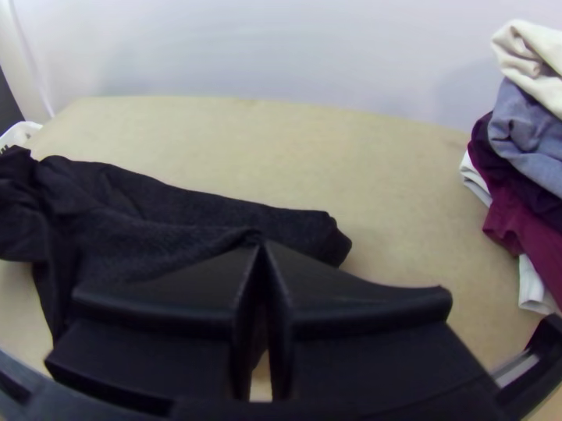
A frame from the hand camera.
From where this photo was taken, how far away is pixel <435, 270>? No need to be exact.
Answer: 18 centimeters
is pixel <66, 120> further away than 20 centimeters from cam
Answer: yes
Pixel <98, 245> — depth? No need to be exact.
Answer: 18 centimeters
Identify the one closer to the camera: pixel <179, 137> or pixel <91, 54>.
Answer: pixel <179, 137>
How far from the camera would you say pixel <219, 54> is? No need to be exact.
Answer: 42 centimeters
